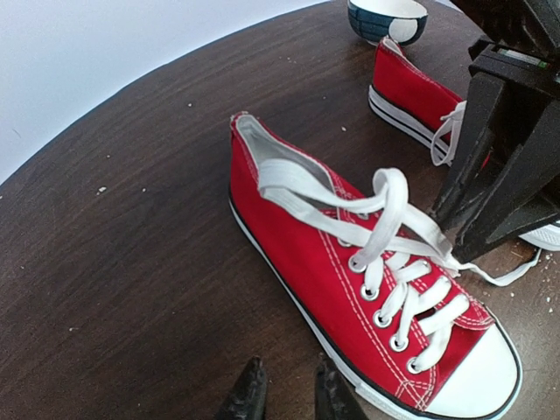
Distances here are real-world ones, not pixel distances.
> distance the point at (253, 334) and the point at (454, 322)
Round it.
The distance from the point at (253, 334) to the point at (454, 322) is 0.13 m.
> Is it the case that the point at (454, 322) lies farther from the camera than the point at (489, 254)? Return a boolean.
false
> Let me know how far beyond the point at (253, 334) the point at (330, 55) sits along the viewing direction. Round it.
The camera's distance to the point at (330, 55) is greater than its distance to the point at (253, 334) by 0.16 m.
